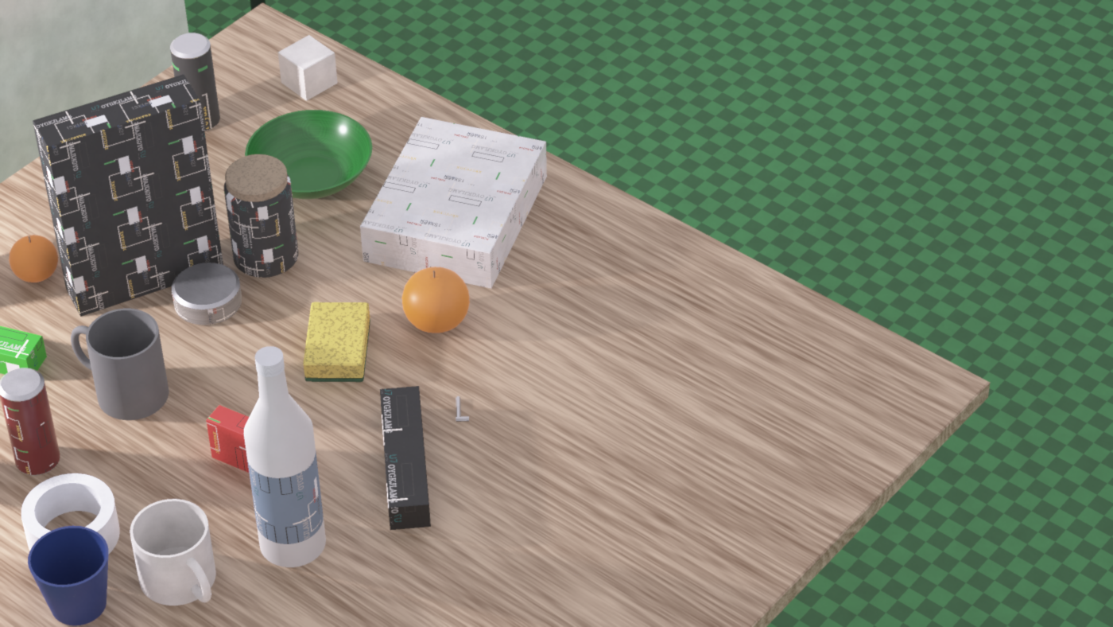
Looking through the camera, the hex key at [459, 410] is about 315 centimeters away.
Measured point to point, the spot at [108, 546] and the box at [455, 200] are 66 centimeters apart.
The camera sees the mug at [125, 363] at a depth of 309 centimeters.
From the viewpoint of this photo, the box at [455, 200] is 334 centimeters away.
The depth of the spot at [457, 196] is 334 centimeters.
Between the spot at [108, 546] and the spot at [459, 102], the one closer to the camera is the spot at [108, 546].
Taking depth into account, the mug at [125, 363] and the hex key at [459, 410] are 40 centimeters apart.
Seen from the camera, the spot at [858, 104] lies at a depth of 487 centimeters.
